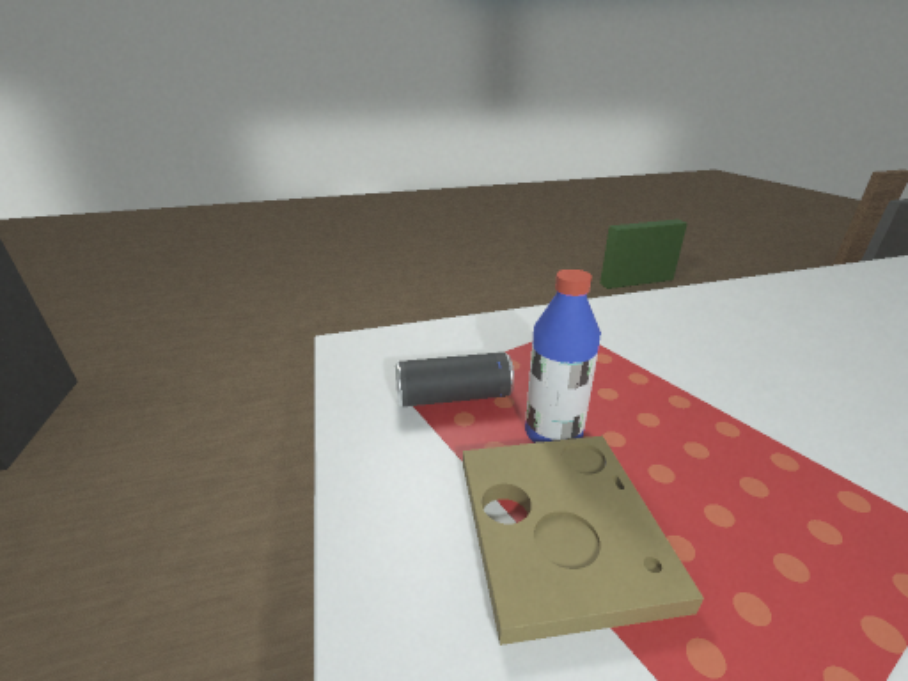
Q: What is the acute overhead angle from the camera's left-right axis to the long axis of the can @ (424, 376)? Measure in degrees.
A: Roughly 8 degrees.
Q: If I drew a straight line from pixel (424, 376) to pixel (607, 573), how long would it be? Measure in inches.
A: Roughly 10.1 inches.
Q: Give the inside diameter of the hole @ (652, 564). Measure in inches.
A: Roughly 0.5 inches.
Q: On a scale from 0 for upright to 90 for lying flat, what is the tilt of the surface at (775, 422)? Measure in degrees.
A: Roughly 90 degrees.
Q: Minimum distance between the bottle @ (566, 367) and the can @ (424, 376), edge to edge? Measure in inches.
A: Roughly 1.2 inches.
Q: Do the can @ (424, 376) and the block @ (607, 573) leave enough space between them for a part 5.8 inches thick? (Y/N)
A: N.
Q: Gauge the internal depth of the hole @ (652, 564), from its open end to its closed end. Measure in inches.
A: Roughly 0.2 inches.
